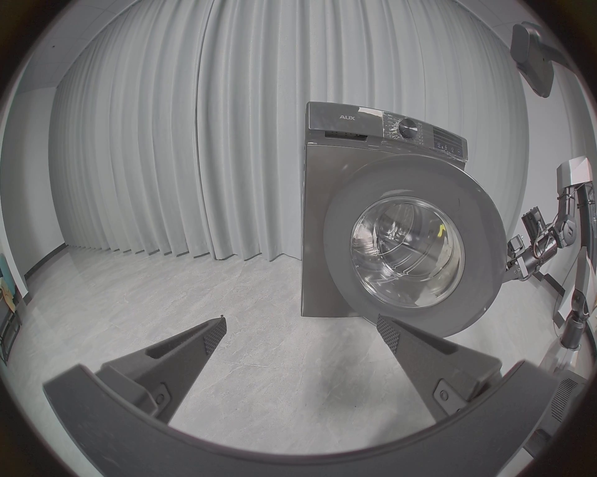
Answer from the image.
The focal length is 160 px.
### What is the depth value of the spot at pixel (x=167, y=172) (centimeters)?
approx. 87.5 centimetres

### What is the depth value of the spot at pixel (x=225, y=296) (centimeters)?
approx. 83.2 centimetres

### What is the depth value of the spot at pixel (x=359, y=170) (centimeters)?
approx. 42.3 centimetres

